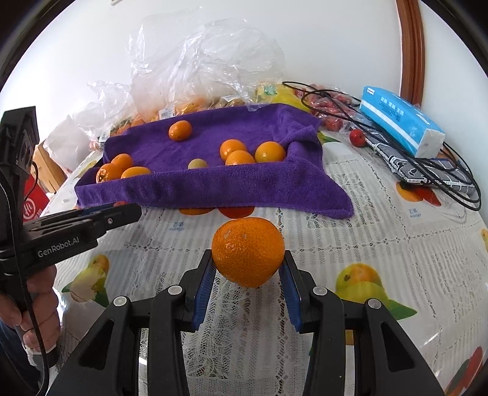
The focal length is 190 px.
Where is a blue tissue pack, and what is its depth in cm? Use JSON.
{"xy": [389, 111], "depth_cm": 20.7}
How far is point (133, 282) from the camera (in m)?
0.13
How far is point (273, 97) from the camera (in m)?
0.32
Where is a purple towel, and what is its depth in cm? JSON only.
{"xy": [297, 183], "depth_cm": 15.6}
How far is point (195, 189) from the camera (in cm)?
17.5
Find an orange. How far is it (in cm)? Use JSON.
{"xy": [248, 248], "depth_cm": 9.3}
